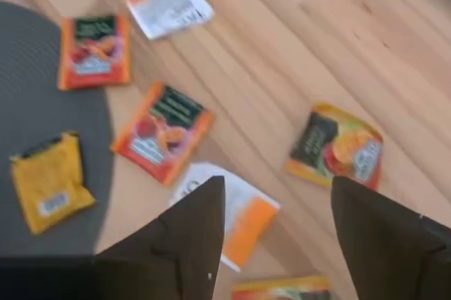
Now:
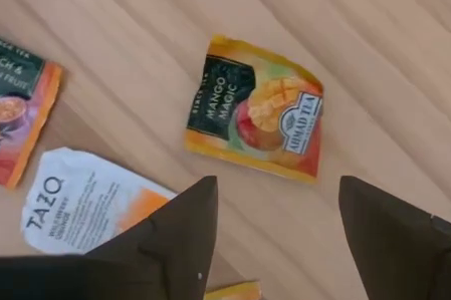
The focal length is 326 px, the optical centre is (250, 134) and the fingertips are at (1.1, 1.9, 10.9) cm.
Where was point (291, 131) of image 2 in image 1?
[361, 165]
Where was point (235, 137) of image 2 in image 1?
[322, 167]
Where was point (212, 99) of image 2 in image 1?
[309, 140]
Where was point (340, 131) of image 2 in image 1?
[391, 170]
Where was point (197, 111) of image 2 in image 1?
[298, 147]
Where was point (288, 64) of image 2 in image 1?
[361, 122]
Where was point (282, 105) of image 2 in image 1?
[356, 147]
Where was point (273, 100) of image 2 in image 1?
[350, 144]
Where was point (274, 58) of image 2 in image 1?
[352, 118]
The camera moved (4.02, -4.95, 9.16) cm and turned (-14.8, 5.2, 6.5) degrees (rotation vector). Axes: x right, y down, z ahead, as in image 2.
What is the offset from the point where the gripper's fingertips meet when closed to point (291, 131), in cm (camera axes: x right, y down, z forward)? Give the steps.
In image 1: (361, 165)
Lens distortion: small
With the camera's turn undone = (361, 165) rotated by (14.8, -5.2, -6.5) degrees = (328, 70)
Shift in y = 70 - 131 = -61 px
Pixels from centre = 70 - 134 = -64 px
Depth = (focal length * move down - pixels from centre * move ahead) / shift = (326 * (-4.95) - (-64) * 9.16) / (-61) = (-1613.7 - (-586.24)) / (-61) = -1027.46 / (-61) = 16.8 cm
Right of the camera = (x - centre x) * depth / focal length = (291 - 250) * 16.8 / 326 = 2.1 cm
Down from the camera = (y - centre y) * depth / focal length = (131 - 134) * 16.8 / 326 = -0.2 cm
Offset = (right, down, depth) - fingertips = (2.1, -0.2, 16.8) - (1.1, 1.9, 10.9) = (1.0, -2.1, 5.9) cm
Is that point where the fingertips would close? no
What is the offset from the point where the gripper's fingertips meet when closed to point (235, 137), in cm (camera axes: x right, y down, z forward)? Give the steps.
In image 1: (322, 167)
Lens distortion: small
With the camera's turn undone = (322, 167) rotated by (14.8, -5.2, -6.5) degrees = (290, 76)
Shift in y = 76 - 137 = -61 px
Pixels from centre = 76 - 134 = -58 px
Depth = (focal length * move down - pixels from centre * move ahead) / shift = (326 * (-4.95) - (-58) * 9.16) / (-61) = (-1613.7 - (-531.28)) / (-61) = -1082.42 / (-61) = 17.7 cm
Right of the camera = (x - centre x) * depth / focal length = (235 - 250) * 17.7 / 326 = -0.8 cm
Down from the camera = (y - centre y) * depth / focal length = (137 - 134) * 17.7 / 326 = 0.2 cm
Offset = (right, down, depth) - fingertips = (-0.8, 0.2, 17.7) - (1.1, 1.9, 10.9) = (-1.9, -1.7, 6.8) cm
Is that point where the fingertips would close? no
